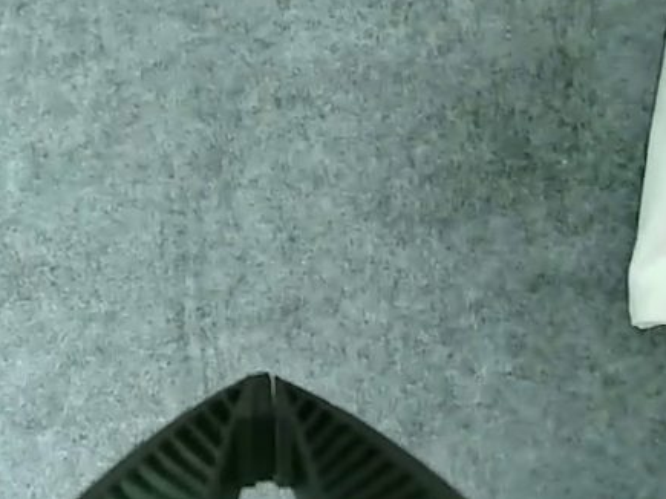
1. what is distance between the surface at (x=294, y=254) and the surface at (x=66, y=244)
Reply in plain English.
It's about 9.0 cm.
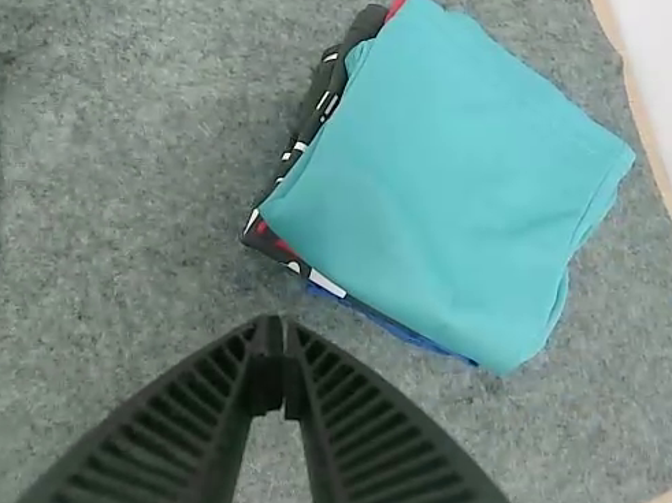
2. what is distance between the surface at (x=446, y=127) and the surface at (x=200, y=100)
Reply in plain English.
It's about 13.6 cm.
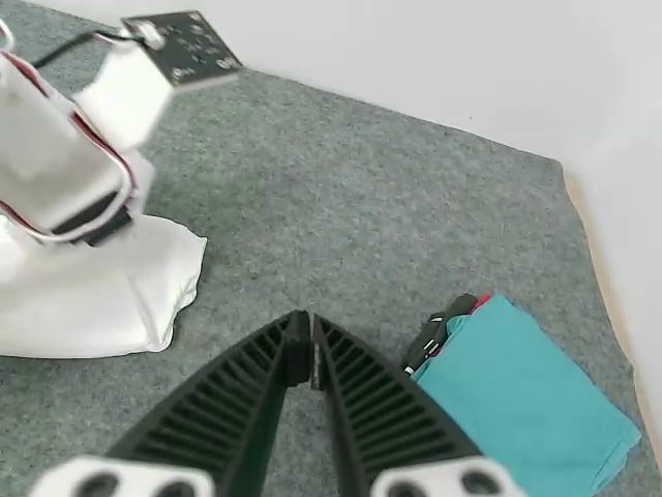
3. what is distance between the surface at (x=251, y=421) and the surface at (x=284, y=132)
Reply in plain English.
It's about 43.9 cm.
